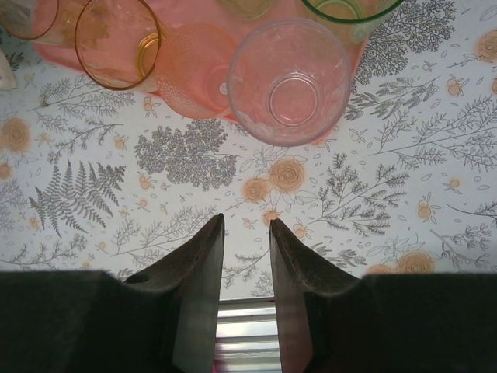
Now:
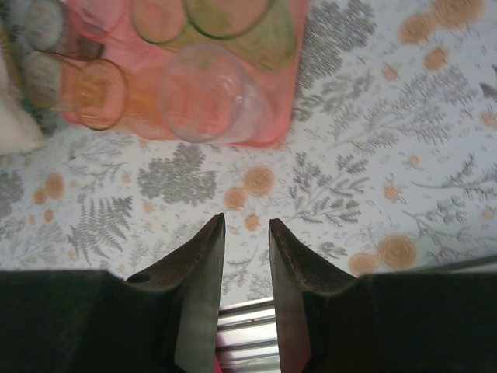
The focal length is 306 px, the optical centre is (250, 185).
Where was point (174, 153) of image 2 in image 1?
[188, 125]
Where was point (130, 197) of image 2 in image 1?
[123, 167]
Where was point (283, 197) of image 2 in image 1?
[311, 197]
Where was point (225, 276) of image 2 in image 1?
[230, 270]
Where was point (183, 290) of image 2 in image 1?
on the gripper
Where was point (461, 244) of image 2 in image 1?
[477, 268]
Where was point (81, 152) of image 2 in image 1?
[58, 100]
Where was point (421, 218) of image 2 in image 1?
[446, 240]
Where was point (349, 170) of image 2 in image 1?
[387, 181]
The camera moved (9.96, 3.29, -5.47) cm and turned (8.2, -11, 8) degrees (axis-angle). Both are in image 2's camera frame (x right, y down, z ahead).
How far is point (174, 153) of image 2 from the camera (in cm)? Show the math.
In image 1: (188, 125)
Lens distortion: small
Corrected for the turn = (188, 125) rotated by (-8.2, 11, -8) degrees = (244, 175)
Shift in x = 244 - 174 = 70 px
Pixels from centre = 244 - 250 = -6 px
Depth = (focal length * move right - pixels from centre * move ahead) / shift = (306 * 9.96 - (-6) * (-5.47)) / 70 = (3047.76 - 32.82) / 70 = 3014.94 / 70 = 43.1 cm
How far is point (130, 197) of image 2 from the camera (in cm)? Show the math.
In image 1: (123, 167)
Lens distortion: small
Corrected for the turn = (123, 167) rotated by (-8.2, 11, -8) degrees = (189, 224)
Shift in x = 189 - 130 = 59 px
Pixels from centre = 189 - 250 = -61 px
Depth = (focal length * move right - pixels from centre * move ahead) / shift = (306 * 9.96 - (-61) * (-5.47)) / 59 = (3047.76 - 333.67) / 59 = 2714.09 / 59 = 46.0 cm
